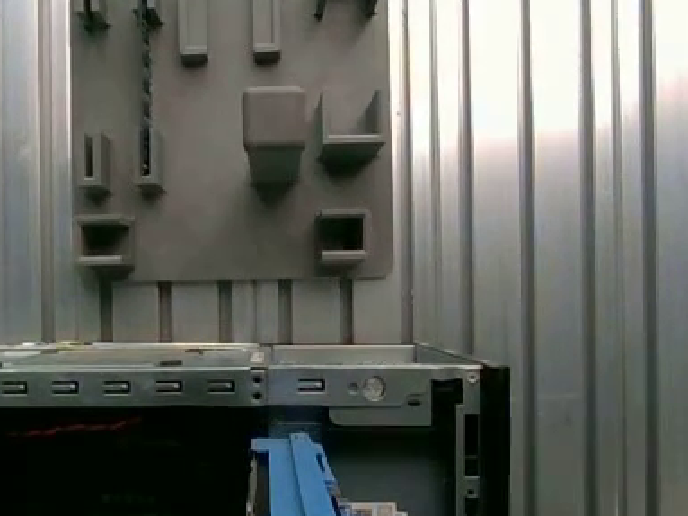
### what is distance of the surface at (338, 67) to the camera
47.1 cm

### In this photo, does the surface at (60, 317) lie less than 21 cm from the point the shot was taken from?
no

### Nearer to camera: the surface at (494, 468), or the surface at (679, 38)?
the surface at (494, 468)

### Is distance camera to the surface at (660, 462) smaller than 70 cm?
yes

